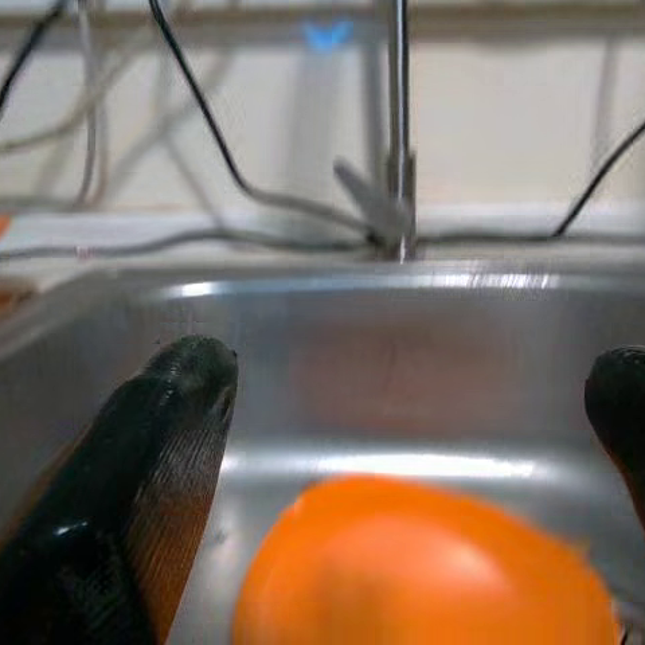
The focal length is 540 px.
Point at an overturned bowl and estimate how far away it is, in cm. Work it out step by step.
Pixel: (415, 565)
Opposite edges: (253, 560), (586, 560)
Apparent size = 586 − 253 = 333 px
Real size ≈ 22.7 cm
Depth = focal length × real size / apparent size = 540 × 22.7 / 333 = 36.8 cm
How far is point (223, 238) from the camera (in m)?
0.506
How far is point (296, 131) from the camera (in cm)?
48.7
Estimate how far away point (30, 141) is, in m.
0.484
